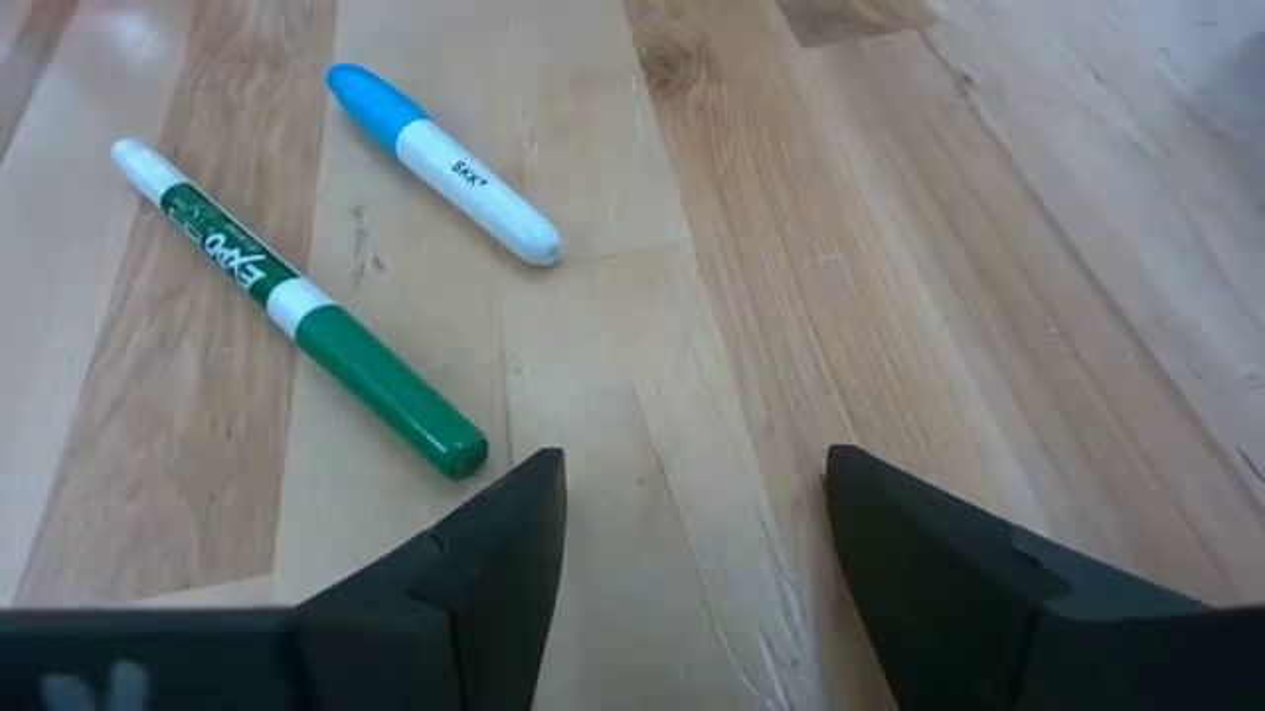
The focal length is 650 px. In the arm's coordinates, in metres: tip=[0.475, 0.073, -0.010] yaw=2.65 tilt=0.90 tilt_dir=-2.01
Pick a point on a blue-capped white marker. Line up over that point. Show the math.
Blue-capped white marker: at (445, 158)
Spot straight below the gripper: (697, 480)
Error right in the picture ≈ -0.053 m
Error up in the picture ≈ 0.073 m
Picture right, in the arm's axes = (cos(yaw), sin(yaw)) = (cos(2.65), sin(2.65)) = (-0.882, 0.472)
Picture up, in the arm's axes = (-sin(yaw), cos(yaw)) = (-0.472, -0.882)
Move = error right × picture right + error up × picture up = -0.053 × (-0.882, 0.472) + 0.073 × (-0.472, -0.882) = (0.012, -0.089) m
Goal = tip + move = (0.475, 0.073) + (0.012, -0.089) = (0.487, -0.016) m
Distance to move = √(0.012² + (-0.089)²) = 0.090 m
Already lined up (within 0.02 m)? 0.090 ≥ 0.02, so no
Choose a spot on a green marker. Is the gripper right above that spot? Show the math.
Green marker: at (297, 307)
Spot straight below the gripper: (697, 480)
Error right in the picture ≈ -0.077 m
Error up in the picture ≈ 0.034 m
Picture right, in the arm's axes = (cos(yaw), sin(yaw)) = (cos(2.65), sin(2.65)) = (-0.882, 0.472)
Picture up, in the arm's axes = (-sin(yaw), cos(yaw)) = (-0.472, -0.882)
Move = error right × picture right + error up × picture up = -0.077 × (-0.882, 0.472) + 0.034 × (-0.472, -0.882) = (0.052, -0.066) m
Goal = tip + move = (0.475, 0.073) + (0.052, -0.066) = (0.527, 0.007) m
Distance to move = √(0.052² + (-0.066)²) = 0.084 m
Lined up (within 0.02 m)? 0.084 ≥ 0.02, so no
